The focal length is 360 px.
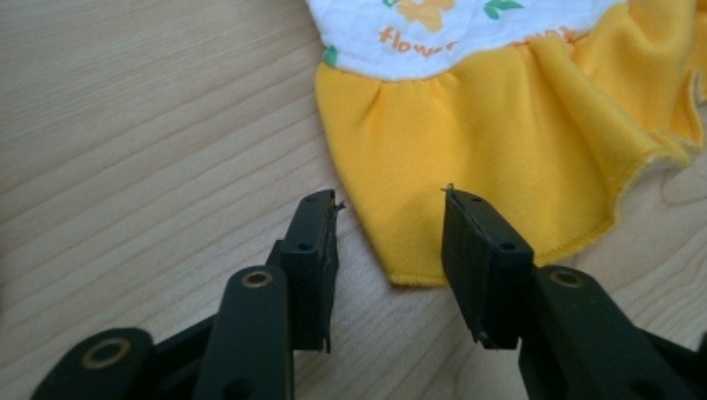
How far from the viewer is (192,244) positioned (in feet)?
0.369

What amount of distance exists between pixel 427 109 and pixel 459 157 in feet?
0.068

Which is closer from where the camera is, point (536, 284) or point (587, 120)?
point (536, 284)

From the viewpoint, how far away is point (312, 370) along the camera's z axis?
9.9 centimetres

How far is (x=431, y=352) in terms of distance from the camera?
10.2 cm

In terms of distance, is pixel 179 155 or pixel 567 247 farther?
pixel 179 155

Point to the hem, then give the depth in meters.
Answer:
(412, 272), 0.109 meters

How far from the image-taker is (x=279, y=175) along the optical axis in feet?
0.404

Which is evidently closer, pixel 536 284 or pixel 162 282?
pixel 536 284

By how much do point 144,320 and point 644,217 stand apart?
0.528ft

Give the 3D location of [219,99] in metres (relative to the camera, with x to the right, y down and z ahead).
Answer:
(-0.051, -0.038, 0.136)

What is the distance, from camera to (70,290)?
0.346 feet

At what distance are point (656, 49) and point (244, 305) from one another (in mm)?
163

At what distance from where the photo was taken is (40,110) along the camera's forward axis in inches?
5.15

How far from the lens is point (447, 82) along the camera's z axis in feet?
0.441

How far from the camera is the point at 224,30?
0.150 meters

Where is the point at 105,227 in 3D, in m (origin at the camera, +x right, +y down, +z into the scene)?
(-0.079, 0.009, 0.114)

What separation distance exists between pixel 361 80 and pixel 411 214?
2.24 inches
